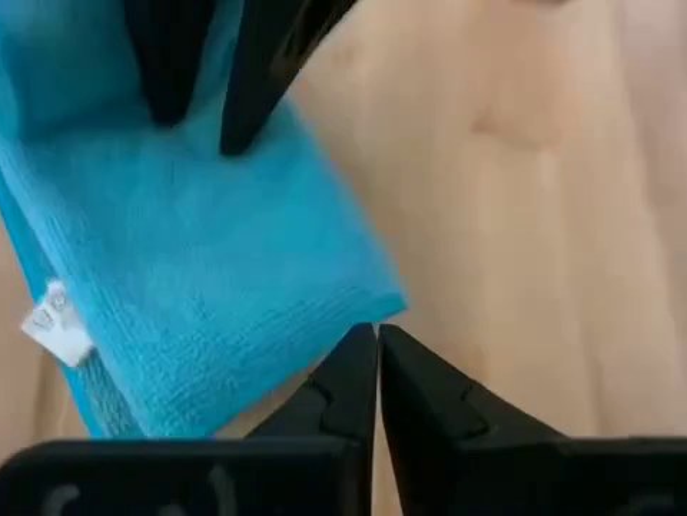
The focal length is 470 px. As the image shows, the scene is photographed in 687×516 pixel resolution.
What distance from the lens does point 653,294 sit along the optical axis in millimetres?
194

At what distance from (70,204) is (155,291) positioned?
3.7cm

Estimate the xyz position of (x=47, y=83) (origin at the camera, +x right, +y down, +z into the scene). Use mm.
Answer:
(-83, -49, 128)

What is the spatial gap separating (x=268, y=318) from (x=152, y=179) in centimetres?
5.9

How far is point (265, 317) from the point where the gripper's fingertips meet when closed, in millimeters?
34

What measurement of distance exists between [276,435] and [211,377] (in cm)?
6.4

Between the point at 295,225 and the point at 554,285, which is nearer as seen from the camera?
the point at 295,225

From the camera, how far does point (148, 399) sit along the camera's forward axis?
11.1 centimetres

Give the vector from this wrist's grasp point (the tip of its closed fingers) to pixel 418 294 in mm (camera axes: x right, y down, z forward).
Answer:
(19, -7, 58)

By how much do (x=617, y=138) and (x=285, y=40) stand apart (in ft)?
0.55

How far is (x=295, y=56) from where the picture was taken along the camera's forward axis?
0.14 metres

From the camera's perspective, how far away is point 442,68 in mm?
204

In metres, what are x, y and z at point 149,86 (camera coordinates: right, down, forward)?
(-0.062, -0.055, 0.146)

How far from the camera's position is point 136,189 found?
0.460 ft

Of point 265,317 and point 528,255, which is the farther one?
point 528,255

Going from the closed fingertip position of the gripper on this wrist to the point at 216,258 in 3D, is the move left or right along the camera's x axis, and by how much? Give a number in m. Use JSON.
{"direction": "left", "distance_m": 0.045}

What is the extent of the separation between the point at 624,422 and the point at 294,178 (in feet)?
0.49

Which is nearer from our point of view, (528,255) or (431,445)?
(431,445)

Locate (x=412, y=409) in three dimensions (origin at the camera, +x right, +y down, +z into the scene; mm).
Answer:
(11, 24, 73)

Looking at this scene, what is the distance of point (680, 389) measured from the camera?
18.3 cm

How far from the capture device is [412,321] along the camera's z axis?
164 mm

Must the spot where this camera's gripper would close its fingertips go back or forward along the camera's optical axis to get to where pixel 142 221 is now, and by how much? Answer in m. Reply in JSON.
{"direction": "forward", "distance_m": 0.026}

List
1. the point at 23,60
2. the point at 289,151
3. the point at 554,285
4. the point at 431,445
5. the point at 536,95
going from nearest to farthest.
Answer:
1. the point at 431,445
2. the point at 23,60
3. the point at 289,151
4. the point at 554,285
5. the point at 536,95

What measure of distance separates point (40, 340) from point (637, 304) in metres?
0.21

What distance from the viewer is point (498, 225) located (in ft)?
0.61

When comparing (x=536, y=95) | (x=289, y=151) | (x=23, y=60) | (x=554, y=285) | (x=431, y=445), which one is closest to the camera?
(x=431, y=445)

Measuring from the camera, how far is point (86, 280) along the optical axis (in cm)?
12.2
